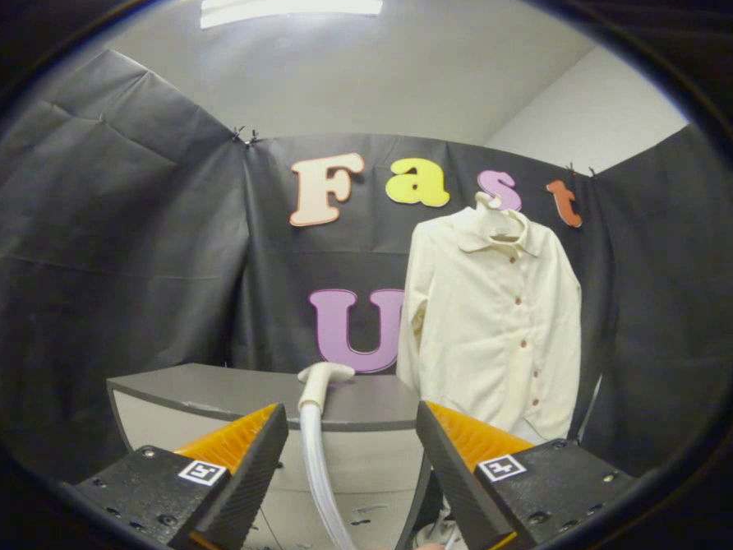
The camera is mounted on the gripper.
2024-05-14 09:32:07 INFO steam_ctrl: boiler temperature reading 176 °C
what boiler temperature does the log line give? the log line gives a boiler temperature of 176 °C.
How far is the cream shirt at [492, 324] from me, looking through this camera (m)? Roughly 0.474 m from the viewpoint.
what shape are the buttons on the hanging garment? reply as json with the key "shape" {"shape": "round"}
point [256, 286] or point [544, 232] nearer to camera Going with point [544, 232].
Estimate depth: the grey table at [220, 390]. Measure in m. Maybe 0.358 m.
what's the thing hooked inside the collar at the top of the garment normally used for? it's a hanger, normally used for hanging up clothes.
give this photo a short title robot gripper facing a hanging shirt
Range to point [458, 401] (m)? Approximately 0.411 m.
